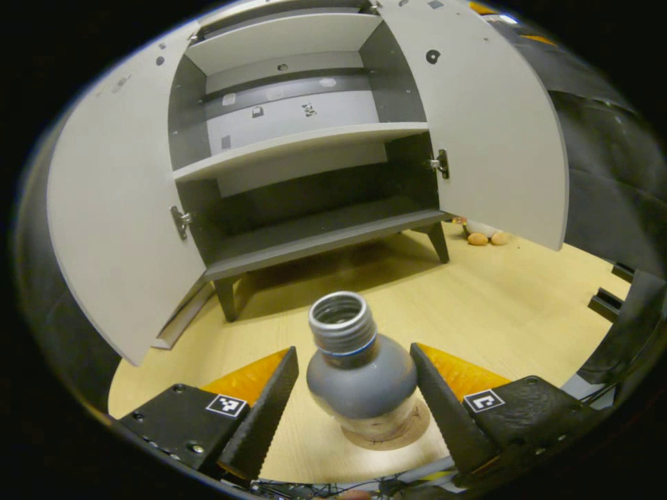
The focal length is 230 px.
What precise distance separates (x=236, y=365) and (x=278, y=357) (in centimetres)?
21.9

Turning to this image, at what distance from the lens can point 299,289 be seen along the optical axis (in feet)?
1.48

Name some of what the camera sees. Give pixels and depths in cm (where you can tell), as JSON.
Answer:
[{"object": "round wooden coaster", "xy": [397, 434]}, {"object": "white cabinet", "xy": [299, 139], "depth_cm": 29.1}, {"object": "grey bottle", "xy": [360, 378], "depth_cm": 8.9}, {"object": "light wooden table", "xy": [501, 305], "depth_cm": 25.8}]

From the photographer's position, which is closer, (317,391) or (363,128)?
(317,391)

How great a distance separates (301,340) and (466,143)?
16.30 inches

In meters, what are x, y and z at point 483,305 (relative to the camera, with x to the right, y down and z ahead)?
(0.228, 0.096, 0.274)

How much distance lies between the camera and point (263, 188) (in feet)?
1.75

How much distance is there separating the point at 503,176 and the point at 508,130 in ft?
0.23

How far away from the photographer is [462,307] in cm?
28.6

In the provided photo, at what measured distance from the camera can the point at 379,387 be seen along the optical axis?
8.6cm

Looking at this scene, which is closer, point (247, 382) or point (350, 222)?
point (247, 382)

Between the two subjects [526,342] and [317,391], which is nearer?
[317,391]

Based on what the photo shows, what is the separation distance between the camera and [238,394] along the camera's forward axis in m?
0.08

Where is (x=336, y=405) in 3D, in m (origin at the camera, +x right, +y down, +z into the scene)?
(-0.001, 0.090, 0.087)

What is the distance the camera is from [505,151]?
18.4 centimetres

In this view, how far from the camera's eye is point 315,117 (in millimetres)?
520

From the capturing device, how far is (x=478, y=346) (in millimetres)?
210

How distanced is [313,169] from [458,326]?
507mm
